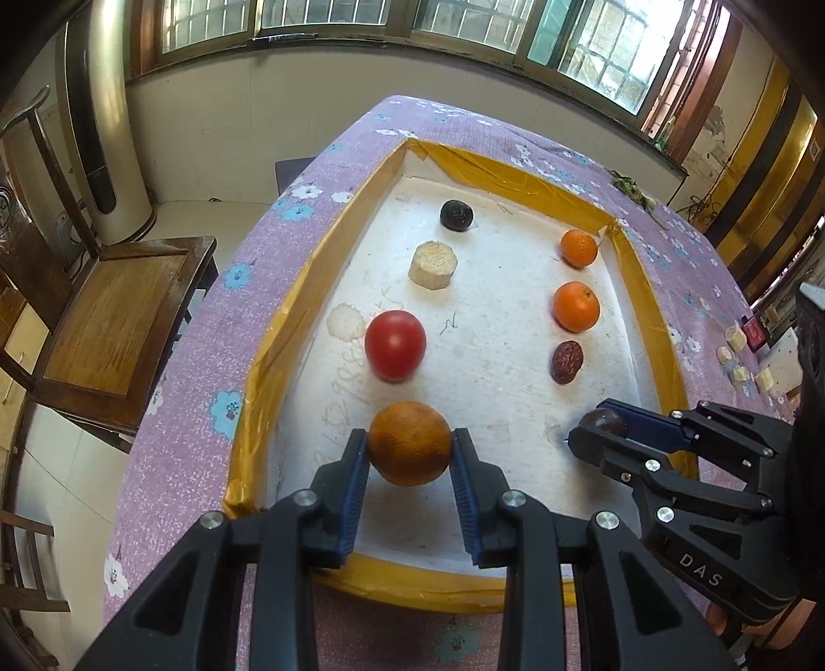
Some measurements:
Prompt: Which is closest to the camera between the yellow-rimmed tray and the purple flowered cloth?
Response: The purple flowered cloth

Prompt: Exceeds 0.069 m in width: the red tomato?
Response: No

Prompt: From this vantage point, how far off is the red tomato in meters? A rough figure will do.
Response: Approx. 0.14 m

